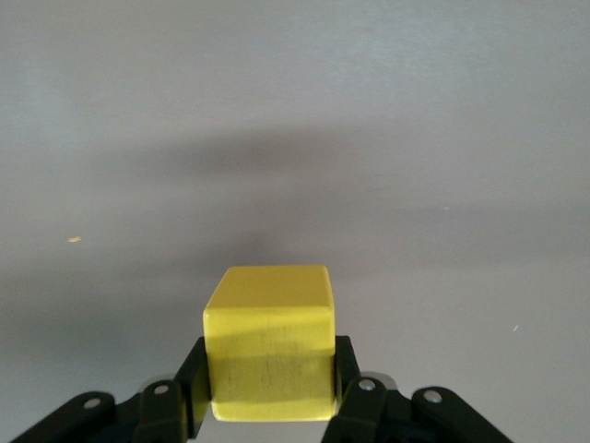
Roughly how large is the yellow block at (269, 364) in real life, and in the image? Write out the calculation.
Physical span ≈ 6.7 cm
Opposite edges: (269, 266), (269, 420)
Span in the image = 420 − 266 = 154 px
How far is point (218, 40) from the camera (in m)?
0.251
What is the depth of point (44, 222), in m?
0.307
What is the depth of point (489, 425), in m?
0.094
